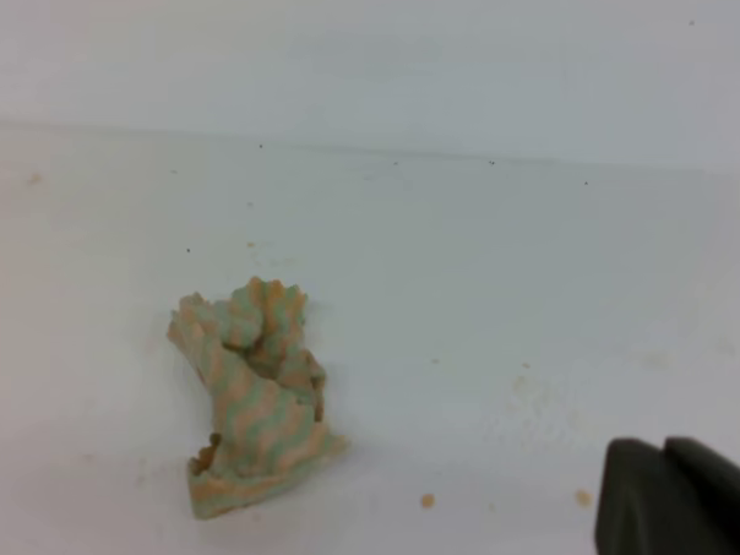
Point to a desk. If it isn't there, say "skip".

487,290

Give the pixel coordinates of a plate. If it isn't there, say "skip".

skip

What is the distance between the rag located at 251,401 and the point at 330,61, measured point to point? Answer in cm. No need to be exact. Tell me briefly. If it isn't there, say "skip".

The rag located at 251,401 and the point at 330,61 sit about 35 cm from each other.

